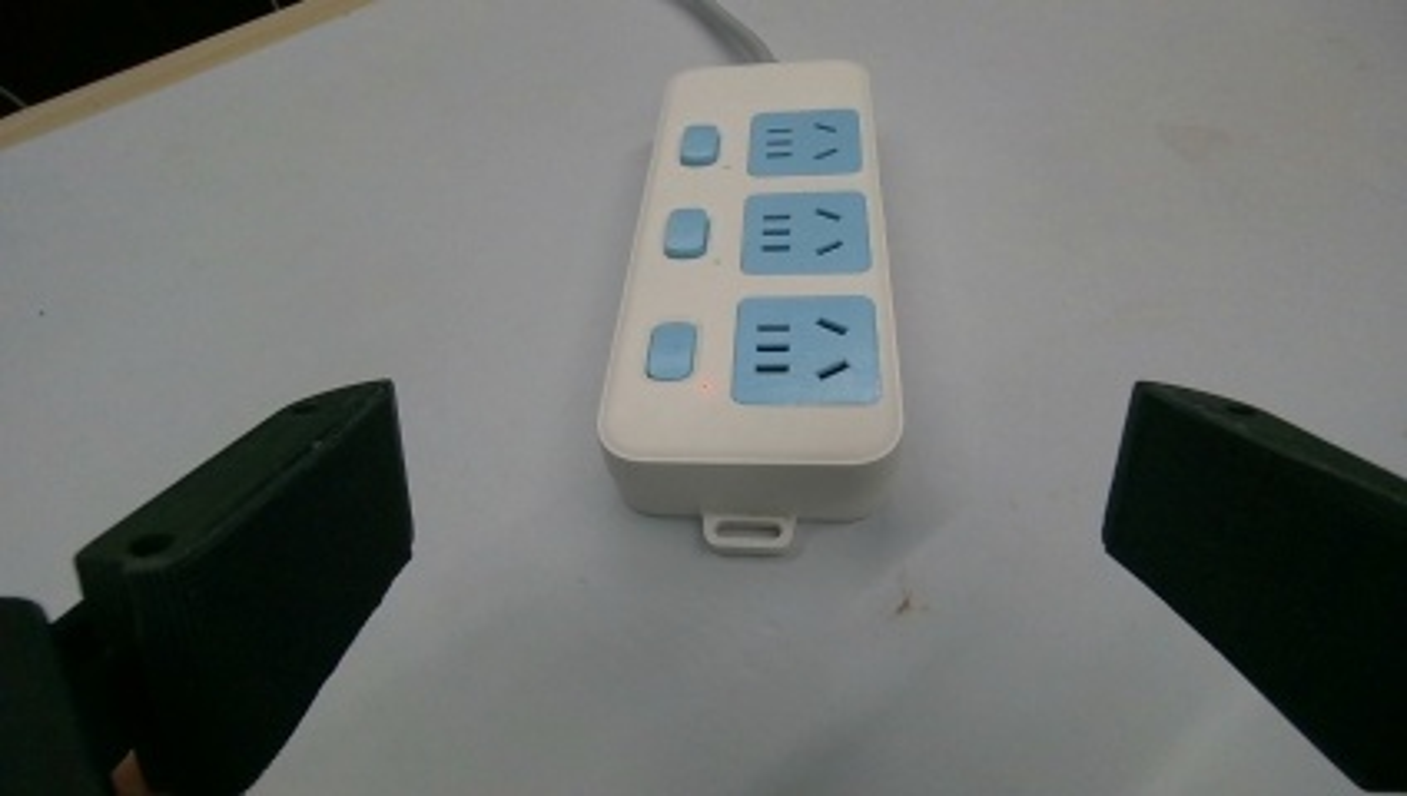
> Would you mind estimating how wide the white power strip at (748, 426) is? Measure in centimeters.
6.9 centimeters
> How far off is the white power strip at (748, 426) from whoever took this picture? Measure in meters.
0.162 meters
